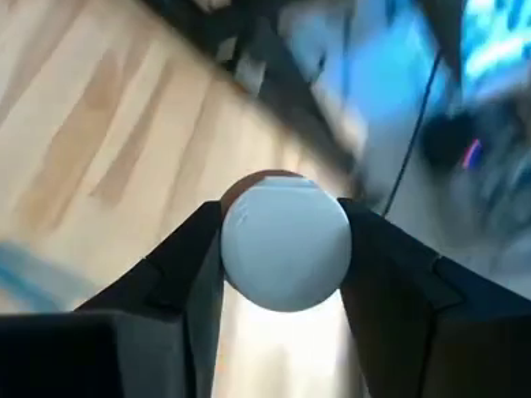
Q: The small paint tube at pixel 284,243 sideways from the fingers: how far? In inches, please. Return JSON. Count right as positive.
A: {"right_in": -0.1}
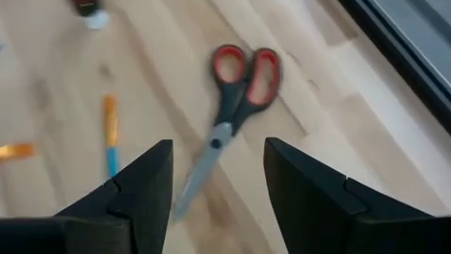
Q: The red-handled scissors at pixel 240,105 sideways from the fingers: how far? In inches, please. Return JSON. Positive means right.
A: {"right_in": 1.3}
